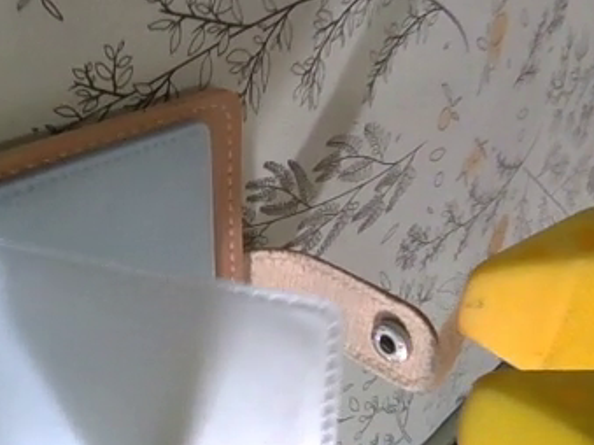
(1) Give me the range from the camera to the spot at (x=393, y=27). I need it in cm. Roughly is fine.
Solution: 19 cm
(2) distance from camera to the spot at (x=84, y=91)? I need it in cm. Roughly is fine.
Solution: 11 cm
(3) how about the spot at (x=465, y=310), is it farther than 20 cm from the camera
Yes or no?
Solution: No
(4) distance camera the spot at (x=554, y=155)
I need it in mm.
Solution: 361 mm
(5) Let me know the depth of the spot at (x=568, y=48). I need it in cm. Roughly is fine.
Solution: 32 cm
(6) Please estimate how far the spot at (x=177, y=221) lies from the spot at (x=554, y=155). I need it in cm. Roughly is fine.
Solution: 28 cm
